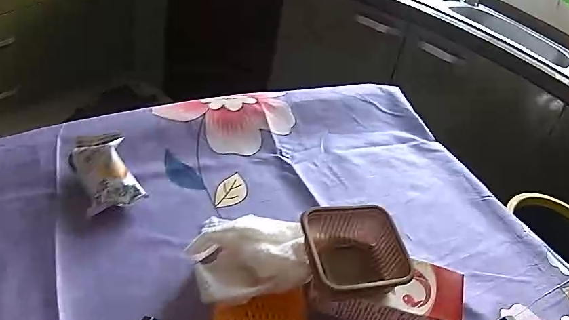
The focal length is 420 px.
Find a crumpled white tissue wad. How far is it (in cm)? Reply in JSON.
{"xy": [250, 257], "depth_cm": 28.5}
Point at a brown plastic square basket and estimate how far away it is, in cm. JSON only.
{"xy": [355, 257], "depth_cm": 30.9}
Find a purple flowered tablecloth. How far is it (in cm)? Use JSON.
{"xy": [11, 254], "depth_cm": 26.3}
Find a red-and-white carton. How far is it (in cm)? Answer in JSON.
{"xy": [408, 305], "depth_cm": 28.8}
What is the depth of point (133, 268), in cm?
29.6
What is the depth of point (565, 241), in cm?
62.1
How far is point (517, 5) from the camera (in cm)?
118.2
